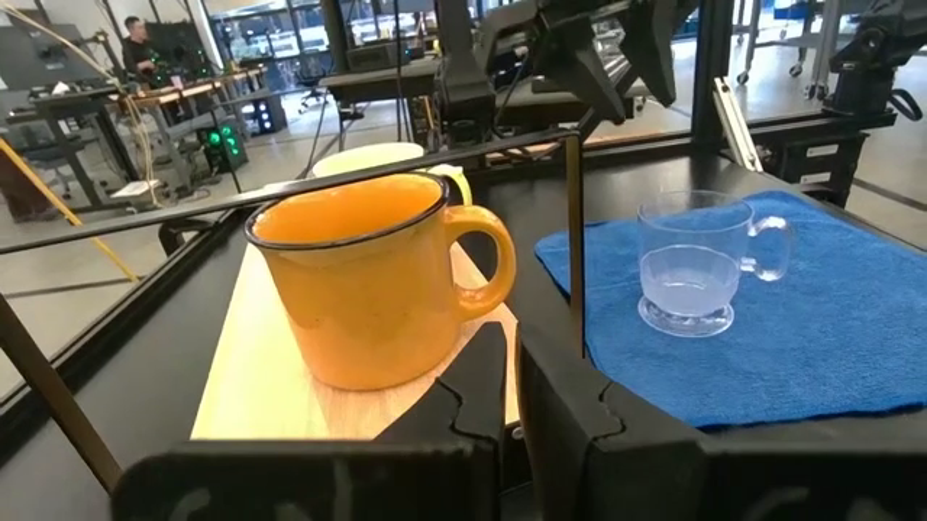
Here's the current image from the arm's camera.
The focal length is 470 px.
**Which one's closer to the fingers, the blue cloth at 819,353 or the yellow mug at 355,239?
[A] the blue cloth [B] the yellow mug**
B

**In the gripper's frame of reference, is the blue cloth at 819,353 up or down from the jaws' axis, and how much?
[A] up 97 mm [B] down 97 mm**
B

